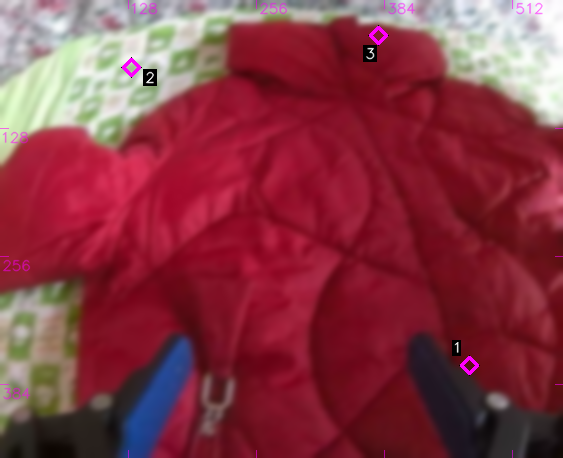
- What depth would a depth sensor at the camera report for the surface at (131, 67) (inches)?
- 13.7 inches
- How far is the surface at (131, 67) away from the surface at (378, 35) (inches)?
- 12.4 inches
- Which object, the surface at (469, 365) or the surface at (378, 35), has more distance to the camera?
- the surface at (378, 35)
